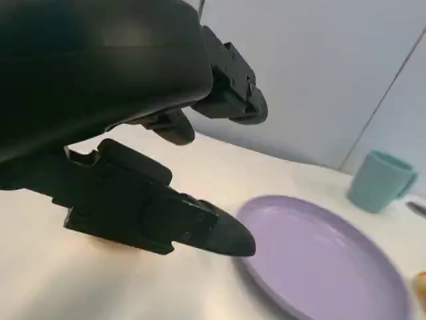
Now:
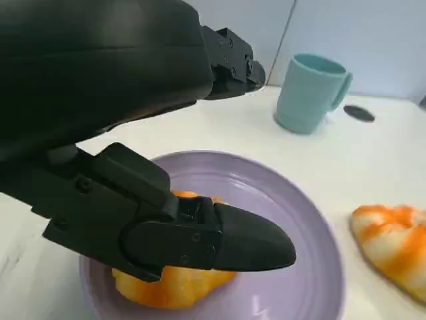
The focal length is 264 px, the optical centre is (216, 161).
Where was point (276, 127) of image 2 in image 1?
[348, 202]
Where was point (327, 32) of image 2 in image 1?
[396, 141]
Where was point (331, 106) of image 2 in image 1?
[396, 196]
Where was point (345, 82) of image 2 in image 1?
[411, 178]
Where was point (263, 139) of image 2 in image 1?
[338, 207]
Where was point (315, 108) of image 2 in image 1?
[385, 193]
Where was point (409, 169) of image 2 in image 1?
out of view
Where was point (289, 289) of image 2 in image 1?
[365, 305]
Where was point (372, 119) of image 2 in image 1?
out of view
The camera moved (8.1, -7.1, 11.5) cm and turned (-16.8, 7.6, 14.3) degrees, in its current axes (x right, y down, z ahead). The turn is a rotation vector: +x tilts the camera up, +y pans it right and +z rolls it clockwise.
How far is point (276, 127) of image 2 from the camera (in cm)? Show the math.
Match in image 1: (348, 202)
Lens distortion: small
Without the rotation = (348, 202) rotated by (16.8, -7.6, -14.3) degrees = (305, 96)
Shift in y = 96 - 127 = -31 px
Pixels from centre = 96 - 161 = -65 px
Depth = (focal length * move down - pixels from centre * move ahead) / shift = (264 * (-7.1) - (-65) * 11.5) / (-31) = (-1874.4 - (-747.5)) / (-31) = -1126.9 / (-31) = 36.4 cm
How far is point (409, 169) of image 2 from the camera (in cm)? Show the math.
Match in image 1: out of view, so can't triangulate
Estimated depth ≈ 33.9 cm
